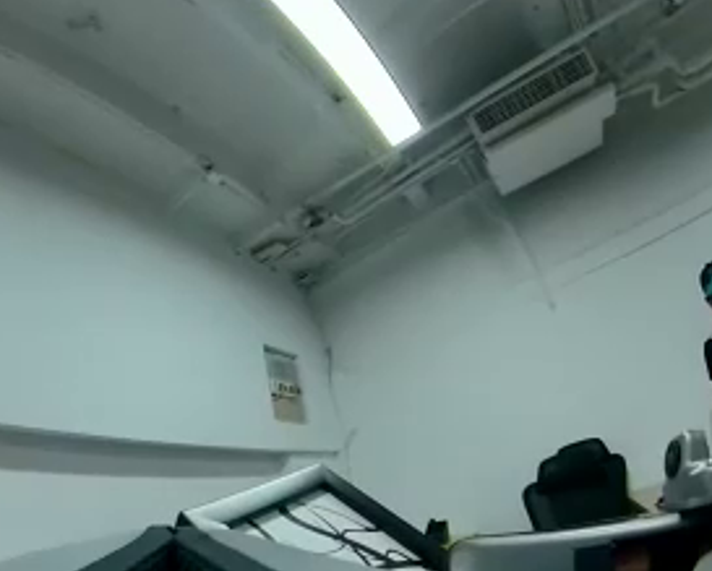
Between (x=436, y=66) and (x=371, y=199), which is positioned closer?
(x=436, y=66)

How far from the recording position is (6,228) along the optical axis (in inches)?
48.70

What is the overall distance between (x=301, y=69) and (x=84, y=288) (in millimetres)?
1623

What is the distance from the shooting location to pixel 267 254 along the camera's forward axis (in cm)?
312.5

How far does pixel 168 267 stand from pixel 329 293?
1716mm

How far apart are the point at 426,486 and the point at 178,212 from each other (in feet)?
8.38

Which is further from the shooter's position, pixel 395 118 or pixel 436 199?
pixel 436 199

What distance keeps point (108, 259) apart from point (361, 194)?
1956 millimetres

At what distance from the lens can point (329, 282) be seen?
3633 millimetres

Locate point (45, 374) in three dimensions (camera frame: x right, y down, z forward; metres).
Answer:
(-1.155, 0.334, 1.152)

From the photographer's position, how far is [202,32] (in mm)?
1809

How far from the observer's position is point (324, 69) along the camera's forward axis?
2.12 metres

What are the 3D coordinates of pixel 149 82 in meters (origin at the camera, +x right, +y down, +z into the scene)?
(-1.019, -1.178, 1.879)

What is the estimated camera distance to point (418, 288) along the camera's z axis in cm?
329.0

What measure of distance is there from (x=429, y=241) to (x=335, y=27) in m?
2.02

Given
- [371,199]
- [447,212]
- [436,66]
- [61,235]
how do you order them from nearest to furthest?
[61,235], [436,66], [371,199], [447,212]

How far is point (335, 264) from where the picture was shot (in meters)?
3.62

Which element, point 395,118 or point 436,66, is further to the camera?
point 436,66

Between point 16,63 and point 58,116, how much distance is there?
1.396 feet

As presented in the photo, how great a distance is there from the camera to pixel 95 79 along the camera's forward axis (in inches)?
63.66

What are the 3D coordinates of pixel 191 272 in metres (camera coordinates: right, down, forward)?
(-0.986, -0.098, 2.302)

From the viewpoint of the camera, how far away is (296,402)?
8.987ft

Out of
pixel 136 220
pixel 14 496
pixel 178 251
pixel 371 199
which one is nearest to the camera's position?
pixel 14 496
